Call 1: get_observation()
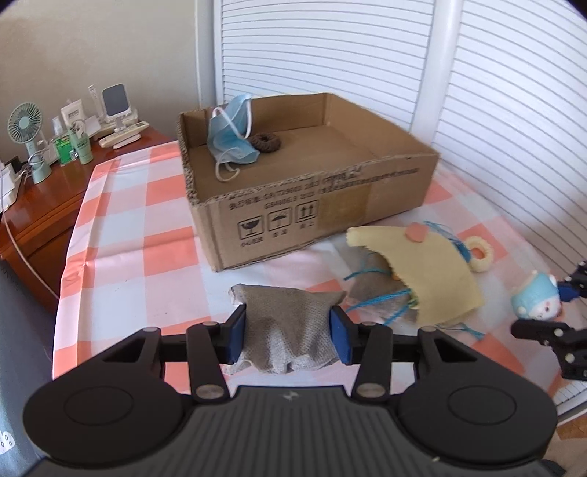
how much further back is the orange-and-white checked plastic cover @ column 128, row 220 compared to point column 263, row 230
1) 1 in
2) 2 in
2)
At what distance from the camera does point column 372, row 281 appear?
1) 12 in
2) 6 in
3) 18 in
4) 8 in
4)
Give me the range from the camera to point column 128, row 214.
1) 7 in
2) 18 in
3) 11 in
3)
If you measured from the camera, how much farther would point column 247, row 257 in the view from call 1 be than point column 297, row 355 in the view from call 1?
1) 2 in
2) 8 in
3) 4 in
3)
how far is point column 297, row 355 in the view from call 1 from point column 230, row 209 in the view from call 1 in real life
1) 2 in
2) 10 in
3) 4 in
3)
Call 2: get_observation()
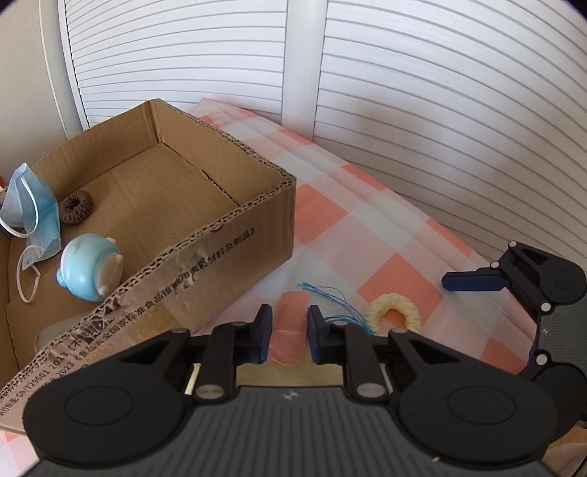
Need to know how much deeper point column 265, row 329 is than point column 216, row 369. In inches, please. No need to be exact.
2 in
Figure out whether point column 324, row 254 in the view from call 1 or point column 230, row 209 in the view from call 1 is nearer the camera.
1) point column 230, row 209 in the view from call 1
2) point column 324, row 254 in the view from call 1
1)
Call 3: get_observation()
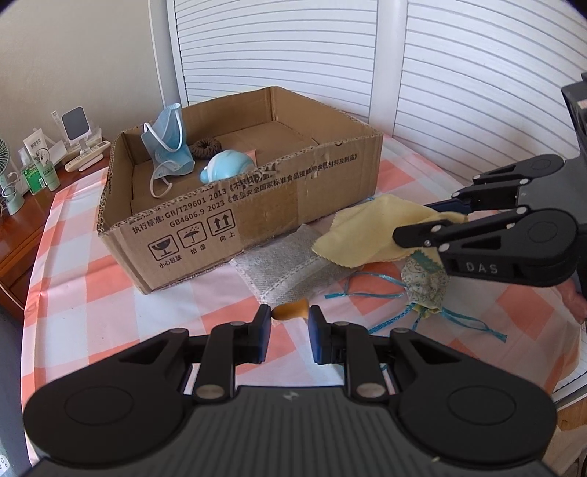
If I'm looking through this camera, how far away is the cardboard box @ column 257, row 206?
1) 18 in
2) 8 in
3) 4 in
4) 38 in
2)
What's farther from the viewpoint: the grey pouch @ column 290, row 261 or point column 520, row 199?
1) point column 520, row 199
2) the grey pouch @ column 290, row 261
2)
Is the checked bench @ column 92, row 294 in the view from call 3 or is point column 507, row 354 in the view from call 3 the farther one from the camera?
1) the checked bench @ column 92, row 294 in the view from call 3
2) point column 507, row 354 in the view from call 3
1)
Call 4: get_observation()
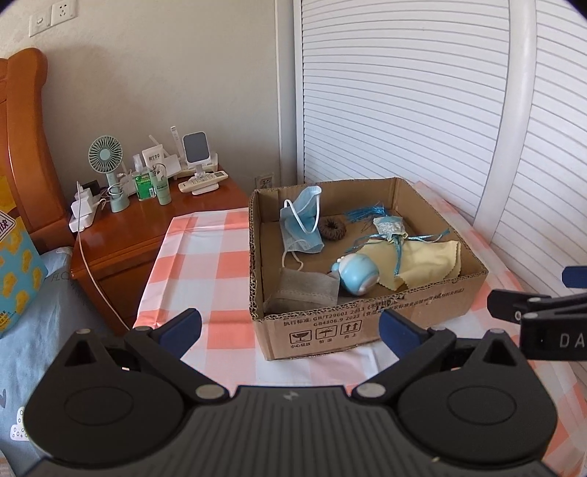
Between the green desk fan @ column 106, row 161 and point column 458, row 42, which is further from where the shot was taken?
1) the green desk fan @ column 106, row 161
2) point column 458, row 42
1)
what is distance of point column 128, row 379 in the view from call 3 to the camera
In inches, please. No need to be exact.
2 in
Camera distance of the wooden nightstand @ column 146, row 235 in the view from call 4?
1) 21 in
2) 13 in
1)
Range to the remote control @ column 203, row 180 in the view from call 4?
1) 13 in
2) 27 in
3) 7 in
2)
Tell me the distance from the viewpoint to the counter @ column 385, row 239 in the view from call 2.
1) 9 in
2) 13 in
1)
